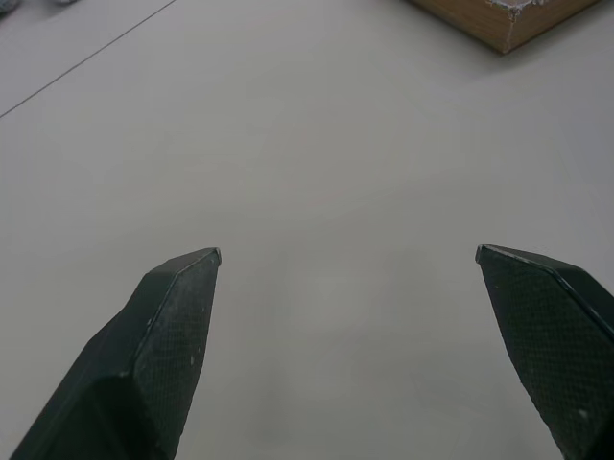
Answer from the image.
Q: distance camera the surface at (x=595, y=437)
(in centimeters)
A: roughly 6.4 centimeters
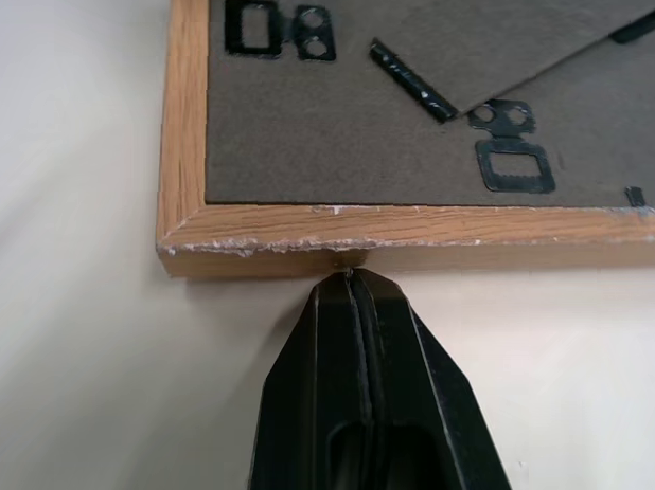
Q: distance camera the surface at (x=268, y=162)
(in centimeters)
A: roughly 8.8 centimeters
